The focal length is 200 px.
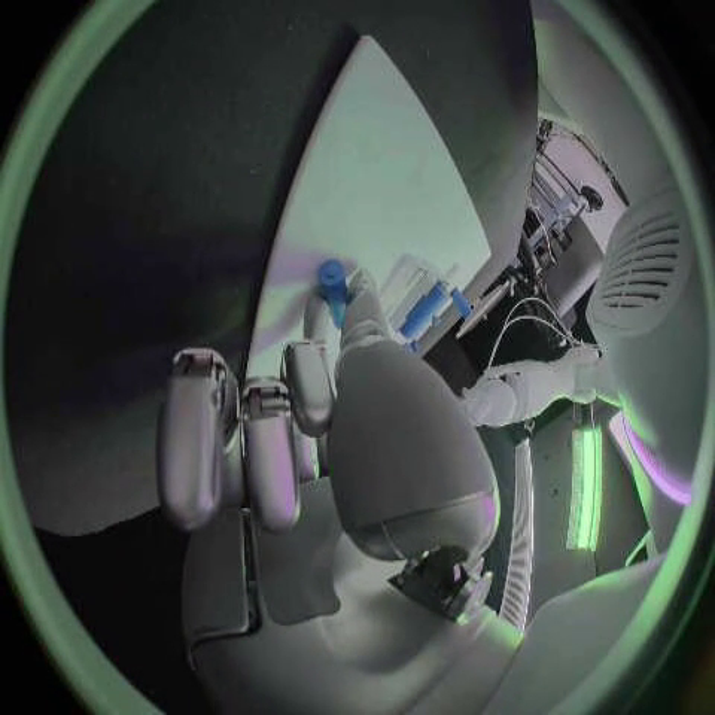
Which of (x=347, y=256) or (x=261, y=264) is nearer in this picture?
(x=261, y=264)

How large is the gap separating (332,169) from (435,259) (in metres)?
0.149

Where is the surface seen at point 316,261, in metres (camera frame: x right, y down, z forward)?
(-0.020, -0.042, 0.105)

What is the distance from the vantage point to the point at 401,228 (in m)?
0.124

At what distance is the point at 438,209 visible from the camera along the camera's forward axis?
5.03 inches

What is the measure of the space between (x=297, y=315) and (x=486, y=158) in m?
0.178

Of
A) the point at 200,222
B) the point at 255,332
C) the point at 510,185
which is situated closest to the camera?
the point at 200,222

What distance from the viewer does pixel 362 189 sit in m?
0.086

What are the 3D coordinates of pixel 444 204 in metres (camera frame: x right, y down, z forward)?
(0.071, -0.093, 0.127)

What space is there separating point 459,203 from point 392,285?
83 millimetres

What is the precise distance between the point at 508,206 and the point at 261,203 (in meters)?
0.311

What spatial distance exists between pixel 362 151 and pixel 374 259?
0.067 metres

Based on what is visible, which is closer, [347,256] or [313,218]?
[313,218]

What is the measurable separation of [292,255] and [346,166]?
0.140ft

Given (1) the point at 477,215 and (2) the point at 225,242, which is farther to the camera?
(1) the point at 477,215

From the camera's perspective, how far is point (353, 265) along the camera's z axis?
12.6cm

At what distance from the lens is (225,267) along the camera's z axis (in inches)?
2.97

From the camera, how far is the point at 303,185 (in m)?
0.069

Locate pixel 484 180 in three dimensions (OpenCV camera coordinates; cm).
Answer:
(11.9, -12.6, 13.0)

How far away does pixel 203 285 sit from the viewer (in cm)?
7.3

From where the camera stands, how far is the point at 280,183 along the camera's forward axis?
0.215 ft

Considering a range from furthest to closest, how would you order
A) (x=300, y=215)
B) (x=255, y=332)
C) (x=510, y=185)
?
(x=510, y=185) → (x=255, y=332) → (x=300, y=215)

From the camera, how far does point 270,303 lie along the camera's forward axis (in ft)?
0.349
